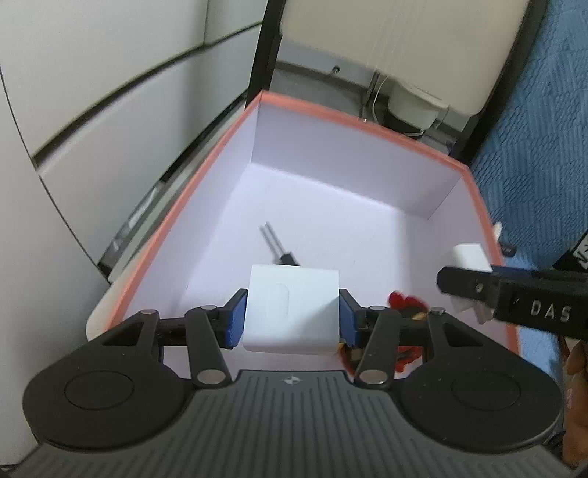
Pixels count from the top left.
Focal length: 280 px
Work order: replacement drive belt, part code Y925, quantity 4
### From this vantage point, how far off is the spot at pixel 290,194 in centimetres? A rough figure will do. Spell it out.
Thirty-nine centimetres

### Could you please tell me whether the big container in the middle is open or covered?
Open at the top

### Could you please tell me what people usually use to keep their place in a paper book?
A bookmark

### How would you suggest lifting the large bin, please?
Hold it firmly by two opposite sides and keep it level so that nothing inside slides around.

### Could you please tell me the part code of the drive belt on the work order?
The part code of the drive belt is Y925.

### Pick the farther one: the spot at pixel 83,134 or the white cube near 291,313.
The spot at pixel 83,134

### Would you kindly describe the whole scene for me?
A black gripper is seen from above a large white box with a pinkish-orange rim, and a few items, including something red, lie inside the box. White panels stand on the left, and a blue textured surface is visible on the right. Another black mechanical part reaches in from the right edge.

